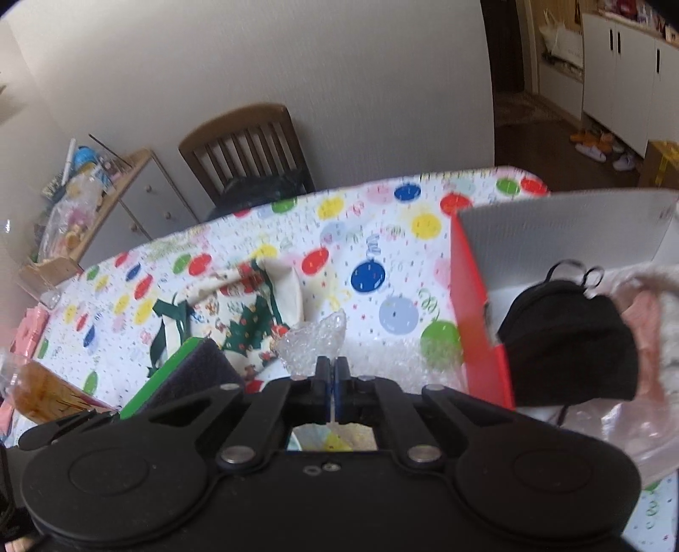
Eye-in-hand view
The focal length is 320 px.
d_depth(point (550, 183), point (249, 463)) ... 1323 millimeters.
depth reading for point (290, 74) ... 849 millimeters.
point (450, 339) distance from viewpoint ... 273 millimeters.
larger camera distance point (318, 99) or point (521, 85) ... Point (521, 85).
